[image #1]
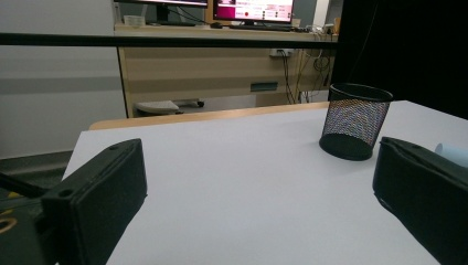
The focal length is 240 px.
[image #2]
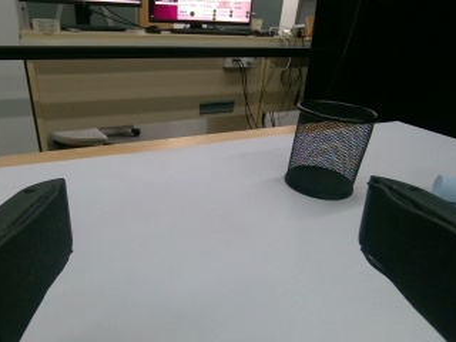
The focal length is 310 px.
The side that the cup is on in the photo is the right.
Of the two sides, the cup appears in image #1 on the right.
